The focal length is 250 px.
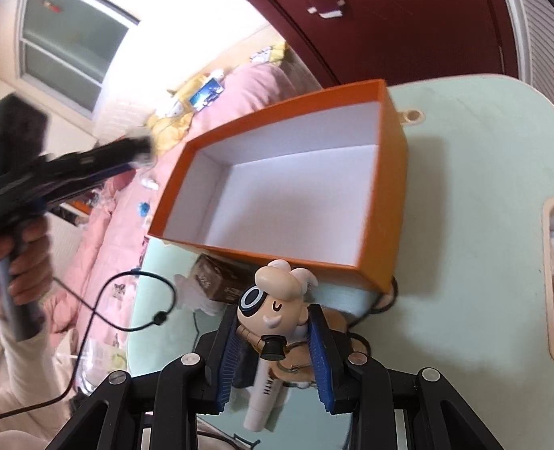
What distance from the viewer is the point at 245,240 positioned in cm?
25.4

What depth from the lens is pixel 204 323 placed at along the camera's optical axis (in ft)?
0.81

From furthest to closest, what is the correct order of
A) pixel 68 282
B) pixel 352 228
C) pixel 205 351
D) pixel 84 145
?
pixel 84 145 > pixel 68 282 > pixel 352 228 > pixel 205 351

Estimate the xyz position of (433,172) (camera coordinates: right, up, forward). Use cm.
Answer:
(11.9, 4.3, 16.0)

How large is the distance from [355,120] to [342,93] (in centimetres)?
3.0

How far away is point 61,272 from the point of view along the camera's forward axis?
1.39 metres

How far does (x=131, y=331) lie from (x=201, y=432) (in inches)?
9.90

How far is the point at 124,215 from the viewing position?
40.62 inches

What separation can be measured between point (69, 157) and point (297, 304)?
0.17 m

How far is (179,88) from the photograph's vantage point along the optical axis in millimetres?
1043

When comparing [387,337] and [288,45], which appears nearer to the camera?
[387,337]

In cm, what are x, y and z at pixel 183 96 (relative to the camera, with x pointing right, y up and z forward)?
(-38.1, 54.8, 88.6)

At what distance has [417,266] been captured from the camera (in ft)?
0.47

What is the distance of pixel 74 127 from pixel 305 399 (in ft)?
7.77

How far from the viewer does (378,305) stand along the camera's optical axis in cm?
14.9

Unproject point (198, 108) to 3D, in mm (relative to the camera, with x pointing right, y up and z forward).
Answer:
(-313, 480, 895)

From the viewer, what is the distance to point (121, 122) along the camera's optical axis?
1.38 metres

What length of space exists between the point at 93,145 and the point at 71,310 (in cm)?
136.1

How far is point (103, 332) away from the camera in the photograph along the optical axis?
674mm

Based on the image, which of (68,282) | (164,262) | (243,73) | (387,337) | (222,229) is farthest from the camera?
(68,282)

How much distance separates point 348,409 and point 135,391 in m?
0.07

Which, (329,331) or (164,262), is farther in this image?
(164,262)

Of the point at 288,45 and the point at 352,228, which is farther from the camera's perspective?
the point at 288,45
